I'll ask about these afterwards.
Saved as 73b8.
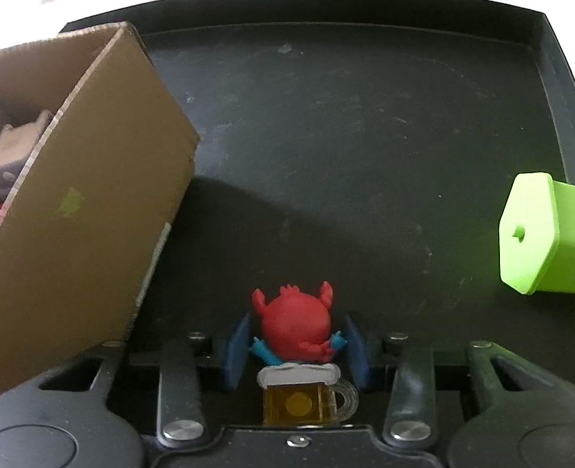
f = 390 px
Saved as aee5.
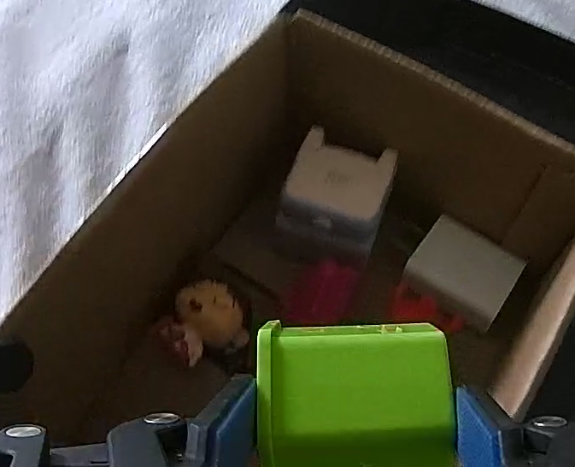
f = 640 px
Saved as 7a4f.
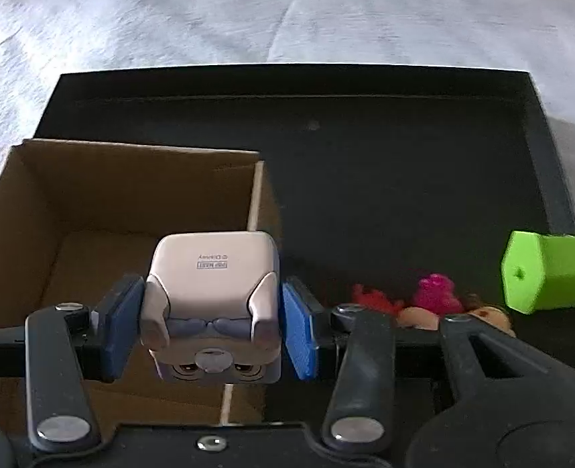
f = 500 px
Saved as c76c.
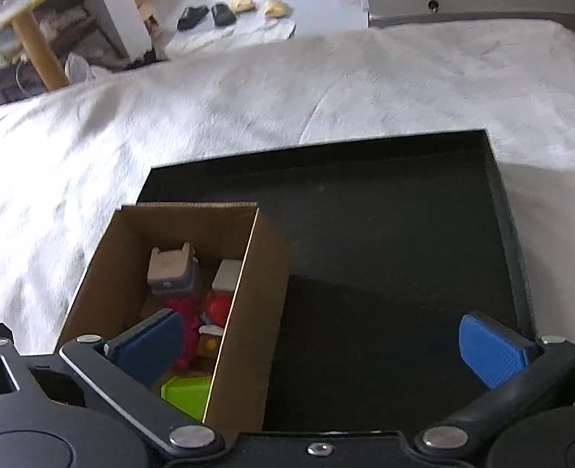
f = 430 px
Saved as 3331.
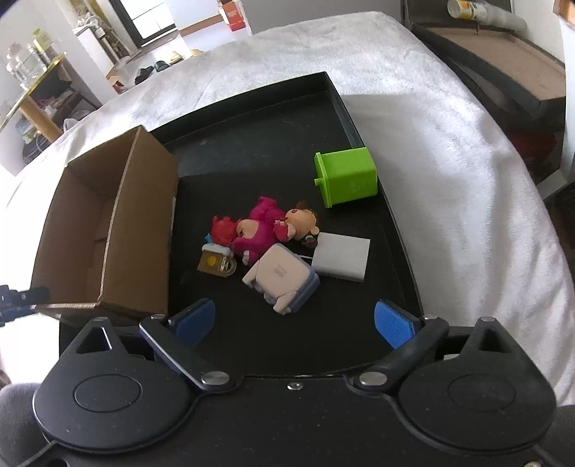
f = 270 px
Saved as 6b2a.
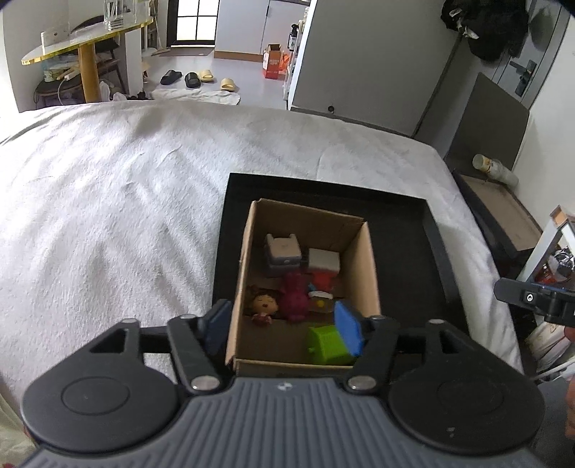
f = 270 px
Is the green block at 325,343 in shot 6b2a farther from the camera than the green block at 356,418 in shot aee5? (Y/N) Y
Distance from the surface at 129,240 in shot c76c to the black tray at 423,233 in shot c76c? 299 mm
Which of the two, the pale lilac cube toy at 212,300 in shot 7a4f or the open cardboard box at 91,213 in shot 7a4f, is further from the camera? the open cardboard box
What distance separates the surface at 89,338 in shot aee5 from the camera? 244 mm
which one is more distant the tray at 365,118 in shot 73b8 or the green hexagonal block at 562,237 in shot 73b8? the tray
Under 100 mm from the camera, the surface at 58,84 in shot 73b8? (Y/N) N
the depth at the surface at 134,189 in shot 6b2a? 461 mm
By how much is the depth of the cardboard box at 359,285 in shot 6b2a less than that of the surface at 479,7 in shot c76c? 1105 mm
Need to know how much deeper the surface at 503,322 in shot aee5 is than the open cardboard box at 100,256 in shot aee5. 49 mm
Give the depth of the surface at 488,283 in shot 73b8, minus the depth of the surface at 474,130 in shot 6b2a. -599 mm
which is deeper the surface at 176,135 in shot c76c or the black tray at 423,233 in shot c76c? the surface at 176,135 in shot c76c
